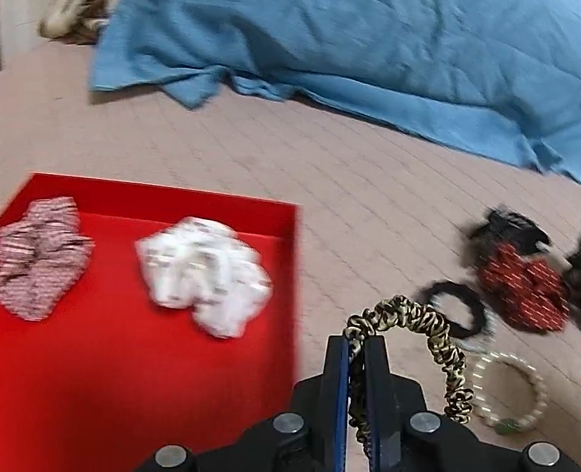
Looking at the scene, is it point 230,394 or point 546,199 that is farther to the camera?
point 546,199

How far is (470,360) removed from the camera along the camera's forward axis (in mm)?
241

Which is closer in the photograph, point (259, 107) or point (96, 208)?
point (96, 208)

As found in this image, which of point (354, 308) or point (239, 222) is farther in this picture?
point (239, 222)

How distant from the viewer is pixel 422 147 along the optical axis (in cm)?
46.8

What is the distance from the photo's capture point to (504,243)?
11.76 inches

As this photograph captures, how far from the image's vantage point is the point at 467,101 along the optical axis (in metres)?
0.505

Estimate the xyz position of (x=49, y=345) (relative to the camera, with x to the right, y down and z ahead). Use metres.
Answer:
(-0.157, 0.066, 0.200)

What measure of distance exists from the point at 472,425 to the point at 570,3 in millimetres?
648

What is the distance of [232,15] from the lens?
0.466m

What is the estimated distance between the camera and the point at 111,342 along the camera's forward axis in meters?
0.212

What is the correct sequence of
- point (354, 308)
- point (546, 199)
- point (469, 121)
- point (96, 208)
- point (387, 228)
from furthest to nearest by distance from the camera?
point (469, 121) > point (546, 199) > point (387, 228) > point (96, 208) > point (354, 308)

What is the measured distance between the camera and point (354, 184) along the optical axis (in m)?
0.380

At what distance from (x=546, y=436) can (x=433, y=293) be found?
0.143 meters

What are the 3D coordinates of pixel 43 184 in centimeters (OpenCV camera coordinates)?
(-21.3, -4.4, 27.2)

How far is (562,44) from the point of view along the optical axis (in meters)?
0.423

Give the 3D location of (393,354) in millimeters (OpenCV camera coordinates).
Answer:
(68, 80, 240)

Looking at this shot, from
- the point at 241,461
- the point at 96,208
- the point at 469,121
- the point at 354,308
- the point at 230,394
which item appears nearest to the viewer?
the point at 241,461

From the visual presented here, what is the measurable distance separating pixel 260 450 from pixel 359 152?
0.397 meters

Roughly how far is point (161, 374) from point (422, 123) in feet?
1.523

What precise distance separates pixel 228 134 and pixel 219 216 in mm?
167

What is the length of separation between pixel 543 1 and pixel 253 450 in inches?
26.01

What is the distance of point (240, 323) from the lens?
21.6 centimetres
